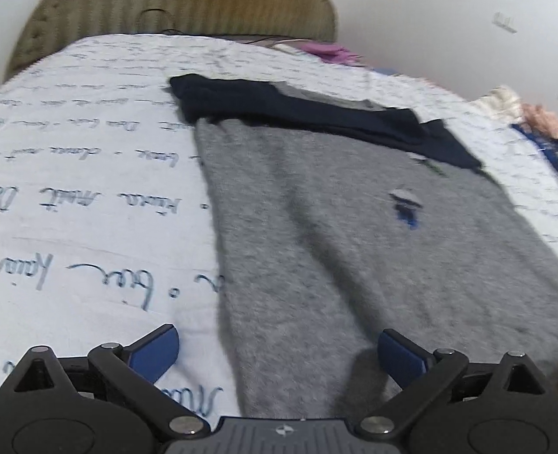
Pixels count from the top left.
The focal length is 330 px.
Which of the spot at pixel (70, 423) and the spot at pixel (107, 286) is the camera farther from?
=> The spot at pixel (107, 286)
The spot at pixel (477, 58) or the spot at pixel (360, 26): which one is farther away from the camera?
=> The spot at pixel (360, 26)
What's the depth of the spot at pixel (385, 34) in this frame? Round it.
=> 197 cm
What's nearer the camera in this picture, the spot at pixel (92, 207) or the spot at pixel (92, 434)?
=> The spot at pixel (92, 434)
How far apart are the spot at pixel (477, 58) and the spot at pixel (360, 26) in real space, point to point? Round it.
=> 87 cm
I'd like to know the distance between the spot at pixel (92, 434) and the spot at pixel (385, 34). Round it.
=> 253 cm
Judging from the image, how far is the spot at pixel (107, 286) from the spot at pixel (92, 207)? Round it.
=> 7 cm
